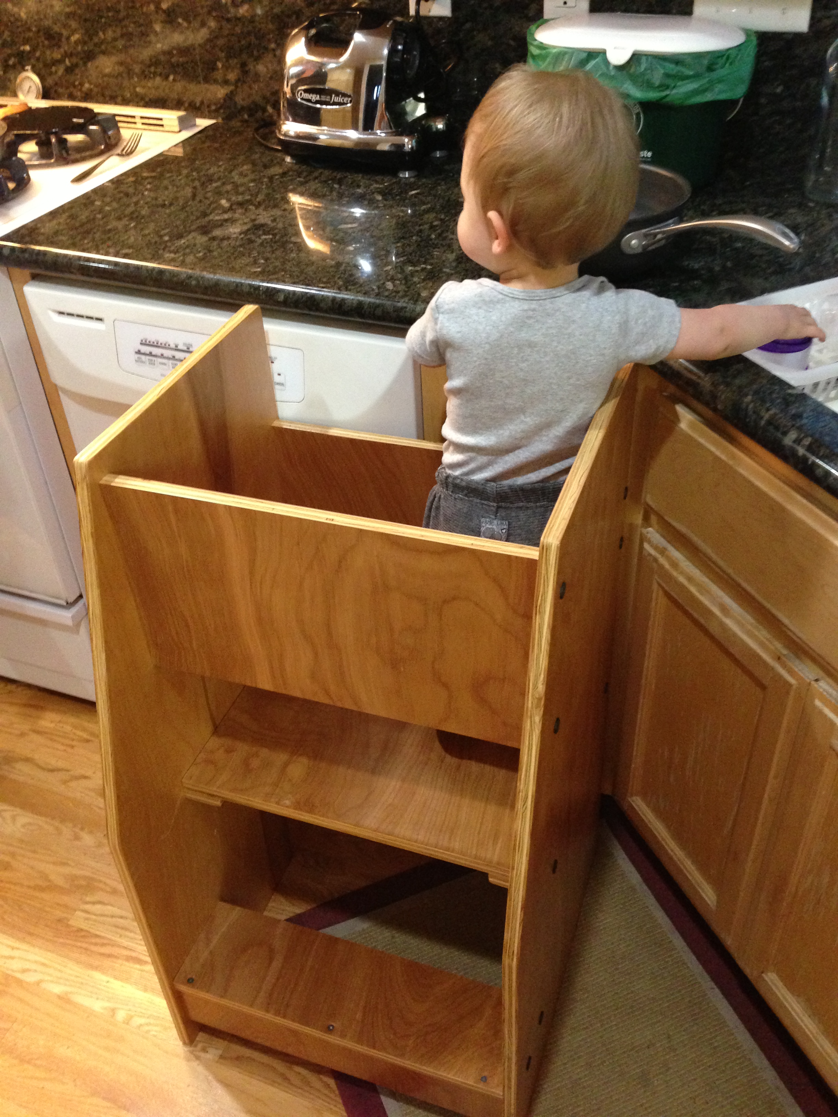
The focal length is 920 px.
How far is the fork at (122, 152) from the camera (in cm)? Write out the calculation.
Edges: (75, 182), (141, 132)
Physical size ≈ 13.8 cm
Size in the image = √((141 - 75)² + (182 - 132)²) = 83 px
Distance = focal length · physical size / size in the image = 920 · 13.8 / 83 = 153.0 cm
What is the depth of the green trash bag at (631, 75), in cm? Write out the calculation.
Edges: (527, 59), (753, 69)
Physical size ≈ 29.0 cm
Size in the image = √((753 - 527)² + (69 - 59)²) = 226 px
Distance = focal length · physical size / size in the image = 920 · 29.0 / 226 = 118.1 cm
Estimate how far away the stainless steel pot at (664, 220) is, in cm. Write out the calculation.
Edges: (579, 271), (799, 240)
Physical size ≈ 24.5 cm
Size in the image = √((799 - 579)² + (271 - 240)²) = 222 px
Distance = focal length · physical size / size in the image = 920 · 24.5 / 222 = 101.5 cm
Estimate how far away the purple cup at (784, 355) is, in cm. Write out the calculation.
Edges: (756, 351), (810, 351)
Physical size ≈ 5.5 cm
Size in the image = 810 - 756 = 54 px
Distance = focal length · physical size / size in the image = 920 · 5.5 / 54 = 93.7 cm
